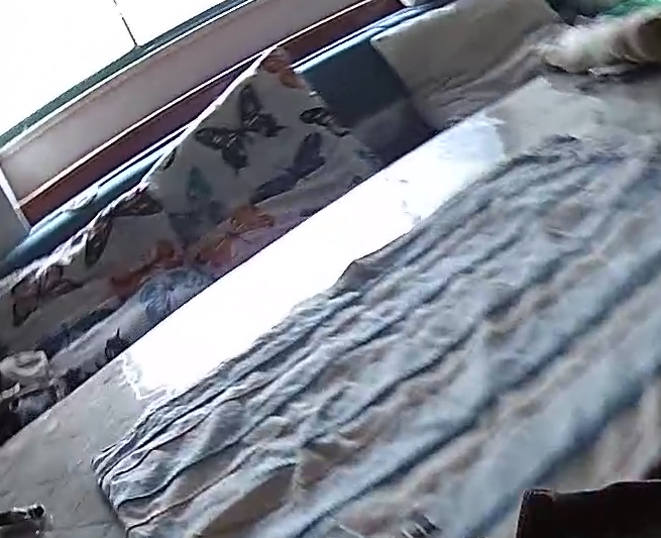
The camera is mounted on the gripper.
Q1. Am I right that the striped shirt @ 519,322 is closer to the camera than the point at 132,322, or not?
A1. Yes.

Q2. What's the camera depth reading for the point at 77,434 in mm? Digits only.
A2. 567

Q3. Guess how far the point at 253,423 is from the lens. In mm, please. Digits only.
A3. 419

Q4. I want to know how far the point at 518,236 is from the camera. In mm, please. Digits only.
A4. 460

